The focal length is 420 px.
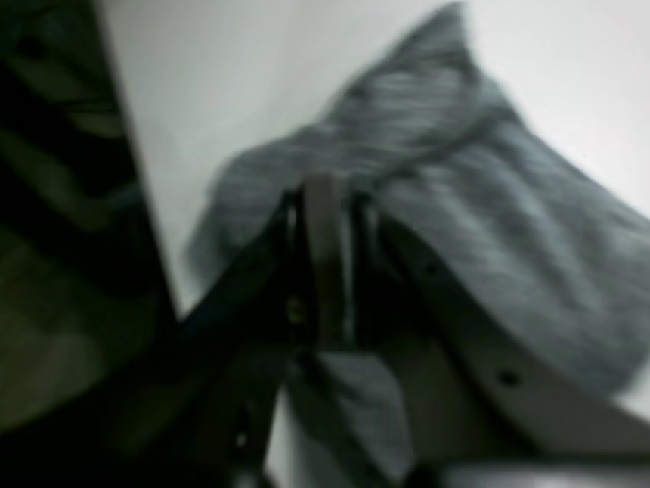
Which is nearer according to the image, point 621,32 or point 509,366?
point 509,366

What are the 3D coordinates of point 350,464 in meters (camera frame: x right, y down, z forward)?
(0.011, 0.094, 0.179)

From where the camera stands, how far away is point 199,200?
0.24m

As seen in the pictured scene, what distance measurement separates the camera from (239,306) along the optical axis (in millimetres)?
75

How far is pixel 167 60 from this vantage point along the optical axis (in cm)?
28.1

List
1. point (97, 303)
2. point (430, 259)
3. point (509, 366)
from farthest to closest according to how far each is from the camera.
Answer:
point (97, 303) > point (430, 259) > point (509, 366)

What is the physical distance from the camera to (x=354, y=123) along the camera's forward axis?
7.63 inches

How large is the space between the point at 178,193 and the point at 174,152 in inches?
1.13

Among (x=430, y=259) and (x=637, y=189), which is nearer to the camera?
(x=430, y=259)

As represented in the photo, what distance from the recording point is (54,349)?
1123 mm

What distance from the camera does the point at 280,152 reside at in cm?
19.8

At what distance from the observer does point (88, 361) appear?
110.2 cm

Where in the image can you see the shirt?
(499, 191)

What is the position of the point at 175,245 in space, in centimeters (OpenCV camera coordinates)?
(-8.2, 0.1, 23.3)

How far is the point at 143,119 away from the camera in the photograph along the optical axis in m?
0.27

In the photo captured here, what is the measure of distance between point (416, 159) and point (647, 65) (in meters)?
0.16

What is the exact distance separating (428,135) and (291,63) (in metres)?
0.12

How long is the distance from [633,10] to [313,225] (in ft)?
0.90
